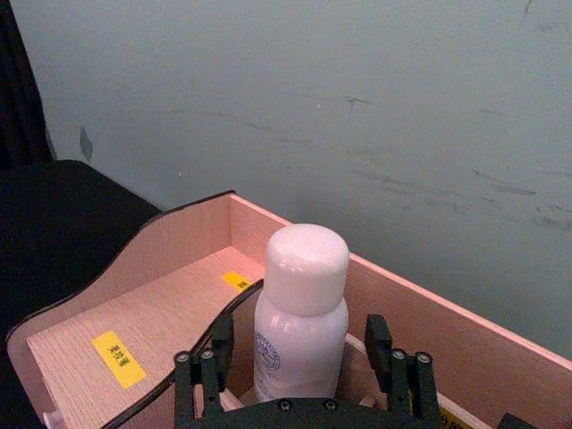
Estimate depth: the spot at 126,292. about 274 millimeters
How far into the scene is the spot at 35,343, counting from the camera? about 227 millimeters
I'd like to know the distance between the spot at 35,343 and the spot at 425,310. about 248 millimeters
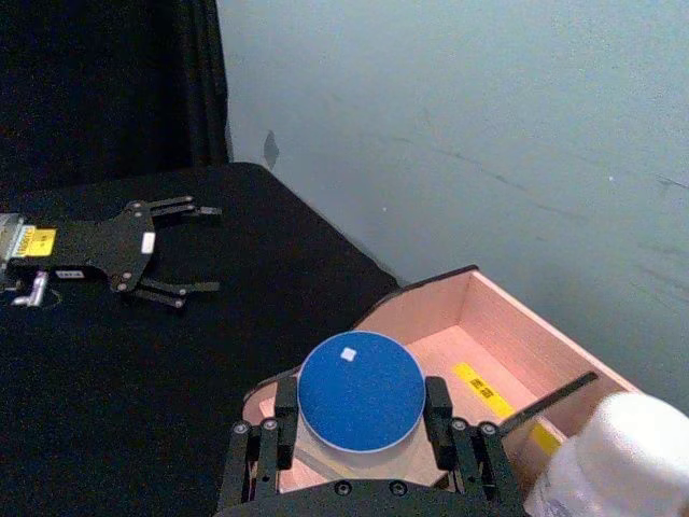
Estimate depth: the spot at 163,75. about 823 millimeters
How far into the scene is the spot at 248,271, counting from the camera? about 539 millimeters
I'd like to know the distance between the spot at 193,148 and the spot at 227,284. about 509 millimeters
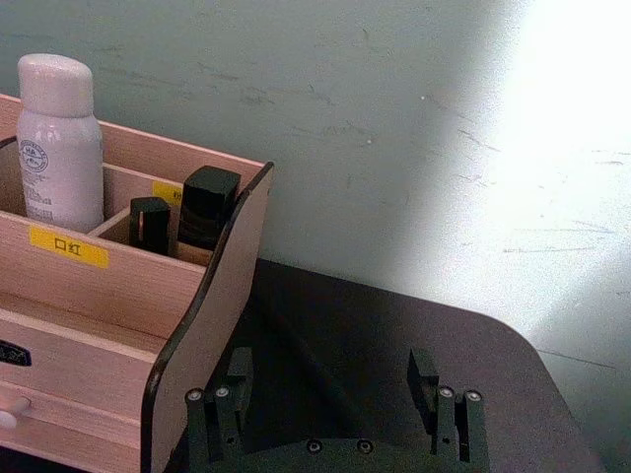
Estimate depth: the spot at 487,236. about 418 millimeters
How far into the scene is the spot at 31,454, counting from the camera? about 217 millimeters
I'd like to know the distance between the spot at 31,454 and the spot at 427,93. about 393 millimeters
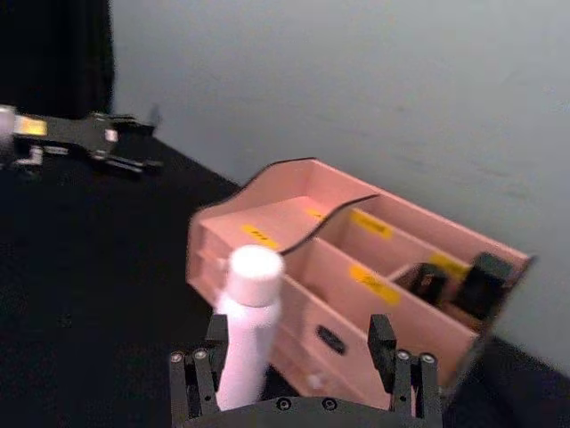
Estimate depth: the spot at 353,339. about 261 millimeters
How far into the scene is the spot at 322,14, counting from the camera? about 502 millimeters
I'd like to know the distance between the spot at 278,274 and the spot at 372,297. about 126 millimeters
